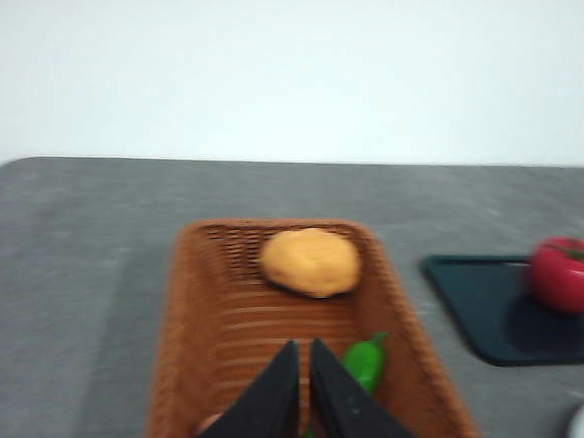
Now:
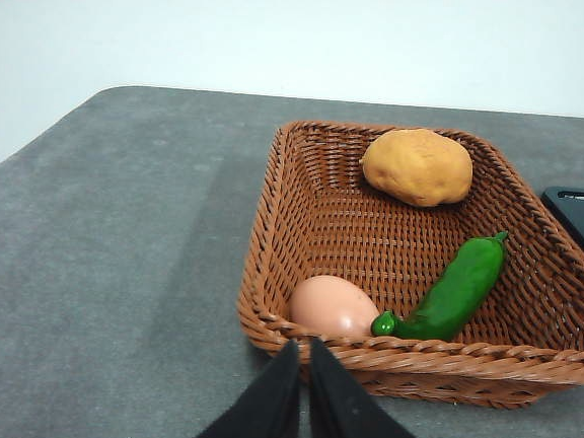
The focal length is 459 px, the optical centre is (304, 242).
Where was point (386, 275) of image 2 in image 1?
hidden
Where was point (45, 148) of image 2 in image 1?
out of view
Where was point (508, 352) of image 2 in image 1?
out of view
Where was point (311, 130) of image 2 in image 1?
[211, 229]
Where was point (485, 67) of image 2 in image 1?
[374, 127]
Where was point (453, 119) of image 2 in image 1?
[348, 177]
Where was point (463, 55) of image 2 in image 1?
[354, 117]
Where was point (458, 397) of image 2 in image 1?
out of view
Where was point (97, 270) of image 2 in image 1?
[7, 410]
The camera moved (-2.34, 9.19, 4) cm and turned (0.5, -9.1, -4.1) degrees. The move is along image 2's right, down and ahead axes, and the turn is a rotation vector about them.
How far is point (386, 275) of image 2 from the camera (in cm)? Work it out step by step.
Match in image 1: hidden, so can't triangulate
Estimated depth: about 33.3 cm
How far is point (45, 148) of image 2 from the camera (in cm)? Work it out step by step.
Match in image 1: out of view, so can't triangulate
Estimated depth: about 48.7 cm
